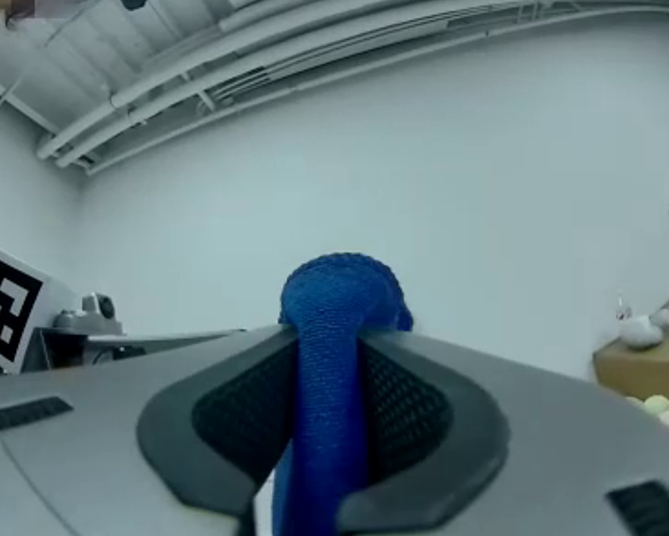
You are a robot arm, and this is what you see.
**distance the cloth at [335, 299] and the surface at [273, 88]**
1.84 meters

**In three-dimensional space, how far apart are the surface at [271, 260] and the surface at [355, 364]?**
1.32 meters

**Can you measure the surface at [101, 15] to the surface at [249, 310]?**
1.97 meters

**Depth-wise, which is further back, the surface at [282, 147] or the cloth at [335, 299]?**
The surface at [282, 147]

